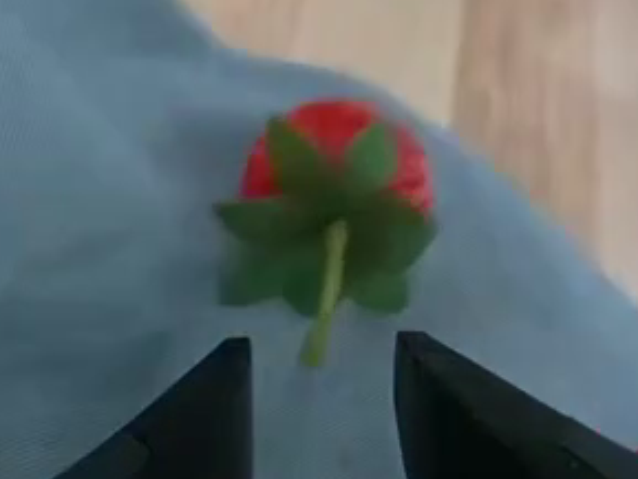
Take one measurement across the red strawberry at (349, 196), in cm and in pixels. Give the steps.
Actual size ≈ 3.7 cm
Endpoints: (271, 301), (401, 128)
Apparent size = sqrt((401 - 271)^2 + (301 - 128)^2) = 216 px
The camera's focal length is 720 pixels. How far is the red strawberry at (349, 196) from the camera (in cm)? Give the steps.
Distance from the camera = focal length * actual size / apparent size = 720 * 3.7 / 216 = 12.3 cm
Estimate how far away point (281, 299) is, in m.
0.12
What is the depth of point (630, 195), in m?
0.20
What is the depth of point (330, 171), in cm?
11.7
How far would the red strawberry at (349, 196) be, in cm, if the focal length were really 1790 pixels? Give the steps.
Distance from the camera = focal length * actual size / apparent size = 1790 * 3.7 / 216 = 30.7 cm
